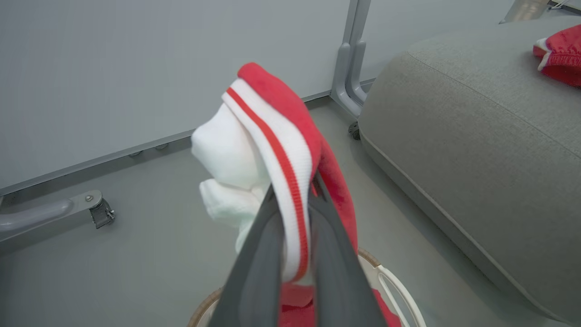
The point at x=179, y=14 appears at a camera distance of 16.4 inches.
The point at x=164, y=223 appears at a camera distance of 20.1 inches.
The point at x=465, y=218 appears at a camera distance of 15.8 inches.
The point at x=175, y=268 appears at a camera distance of 17.8 inches.
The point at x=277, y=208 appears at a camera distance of 3.3 inches.
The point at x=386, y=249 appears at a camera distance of 19.7 inches.
